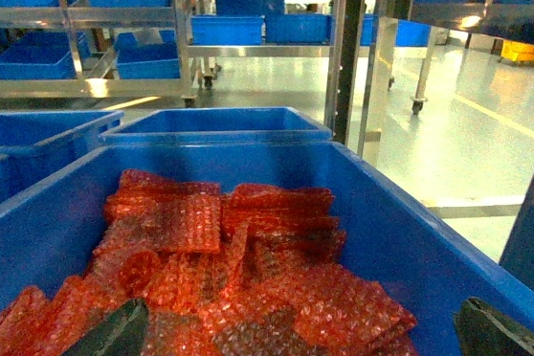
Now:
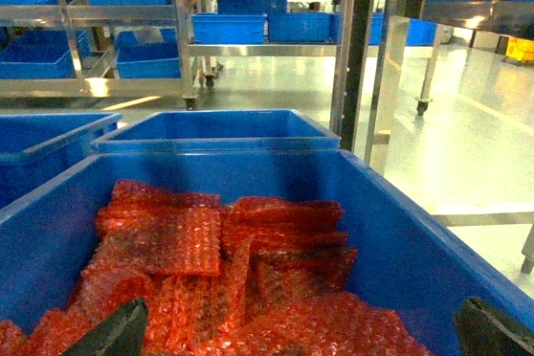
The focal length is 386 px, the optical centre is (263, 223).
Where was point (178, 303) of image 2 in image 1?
[182, 275]
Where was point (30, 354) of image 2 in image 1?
[56, 310]
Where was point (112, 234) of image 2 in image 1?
[120, 218]
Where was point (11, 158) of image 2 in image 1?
[23, 150]
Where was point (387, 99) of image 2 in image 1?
[377, 97]
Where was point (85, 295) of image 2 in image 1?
[97, 270]
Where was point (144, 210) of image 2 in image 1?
[149, 196]
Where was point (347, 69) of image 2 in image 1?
[340, 68]
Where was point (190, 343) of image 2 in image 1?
[194, 307]
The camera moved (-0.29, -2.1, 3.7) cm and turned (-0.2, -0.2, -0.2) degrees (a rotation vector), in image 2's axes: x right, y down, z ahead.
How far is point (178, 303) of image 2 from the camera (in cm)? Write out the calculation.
In image 1: (182, 275)
Lens distortion: small
Without the rotation = (182, 275) rotated by (0.2, 0.2, 0.2) degrees = (183, 273)
Shift in y = 273 - 303 = -30 px
Pixels from centre = 273 - 223 = 50 px
Depth = (focal length * move down - pixels from centre * move ahead) / shift = (386 * (-2.1) - 50 * 3.7) / (-30) = (-810.6 - 185) / (-30) = -995.6 / (-30) = 33.2 cm
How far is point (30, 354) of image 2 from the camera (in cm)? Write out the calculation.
In image 1: (56, 310)
Lens distortion: small
Without the rotation = (56, 310) rotated by (0.2, 0.2, 0.2) degrees = (58, 308)
Shift in y = 308 - 354 = -46 px
Pixels from centre = 308 - 223 = 85 px
Depth = (focal length * move down - pixels from centre * move ahead) / shift = (386 * (-2.1) - 85 * 3.7) / (-46) = (-810.6 - 314.5) / (-46) = -1125.1 / (-46) = 24.5 cm
